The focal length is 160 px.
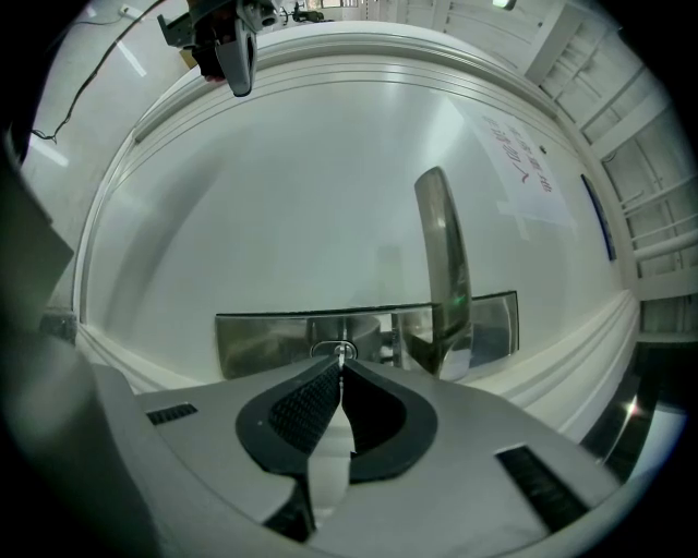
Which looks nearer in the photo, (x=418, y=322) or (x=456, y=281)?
(x=456, y=281)

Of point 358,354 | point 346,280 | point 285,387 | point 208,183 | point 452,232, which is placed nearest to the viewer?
point 285,387

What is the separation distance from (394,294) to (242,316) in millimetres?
151

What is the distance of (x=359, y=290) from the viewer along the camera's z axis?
0.498ft

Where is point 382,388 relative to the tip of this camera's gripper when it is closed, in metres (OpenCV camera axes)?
(0.022, -0.004, -0.043)

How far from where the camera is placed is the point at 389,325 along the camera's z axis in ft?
0.450

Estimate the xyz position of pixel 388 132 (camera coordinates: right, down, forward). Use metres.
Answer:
(0.057, -0.203, 0.184)

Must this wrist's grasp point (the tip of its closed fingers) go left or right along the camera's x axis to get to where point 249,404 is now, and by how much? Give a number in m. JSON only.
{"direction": "left", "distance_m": 0.029}

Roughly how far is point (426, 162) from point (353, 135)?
4.11 inches

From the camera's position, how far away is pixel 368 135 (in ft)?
0.601

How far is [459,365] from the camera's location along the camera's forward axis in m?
0.076

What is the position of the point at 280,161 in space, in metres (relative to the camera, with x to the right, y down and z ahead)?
(-0.087, -0.149, 0.180)

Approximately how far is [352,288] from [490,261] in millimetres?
160

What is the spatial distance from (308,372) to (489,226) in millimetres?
237

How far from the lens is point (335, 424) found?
4.23 inches

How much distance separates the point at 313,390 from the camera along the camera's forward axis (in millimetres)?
71

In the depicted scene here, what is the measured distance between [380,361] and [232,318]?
5.87 inches

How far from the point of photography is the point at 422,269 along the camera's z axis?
0.154m

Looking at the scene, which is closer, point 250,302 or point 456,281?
point 456,281

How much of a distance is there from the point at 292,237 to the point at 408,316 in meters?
0.136

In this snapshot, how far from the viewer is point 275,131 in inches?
7.53

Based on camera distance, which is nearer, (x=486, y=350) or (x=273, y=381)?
(x=273, y=381)

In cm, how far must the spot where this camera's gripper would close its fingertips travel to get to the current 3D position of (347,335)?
3.1

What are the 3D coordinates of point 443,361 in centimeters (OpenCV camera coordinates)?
(5.4, 4.8, 7.9)

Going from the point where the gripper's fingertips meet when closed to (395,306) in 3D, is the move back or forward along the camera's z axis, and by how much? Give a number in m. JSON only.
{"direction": "forward", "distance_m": 0.041}

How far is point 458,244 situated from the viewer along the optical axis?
0.081 metres

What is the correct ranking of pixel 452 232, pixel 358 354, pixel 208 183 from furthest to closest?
pixel 208 183 → pixel 358 354 → pixel 452 232
